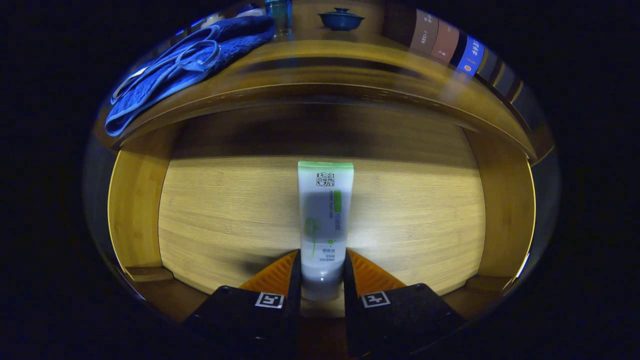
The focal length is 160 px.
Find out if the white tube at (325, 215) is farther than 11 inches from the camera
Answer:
Nope.
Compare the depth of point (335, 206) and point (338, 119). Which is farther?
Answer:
Point (338, 119).
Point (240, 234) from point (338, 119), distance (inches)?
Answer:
7.0 inches.
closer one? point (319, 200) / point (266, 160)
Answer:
Point (319, 200).
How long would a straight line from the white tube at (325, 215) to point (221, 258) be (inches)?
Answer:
5.2 inches.
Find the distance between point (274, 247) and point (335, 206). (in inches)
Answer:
3.2 inches.
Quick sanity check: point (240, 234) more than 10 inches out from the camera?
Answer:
Nope.
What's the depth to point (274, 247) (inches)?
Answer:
5.6 inches.
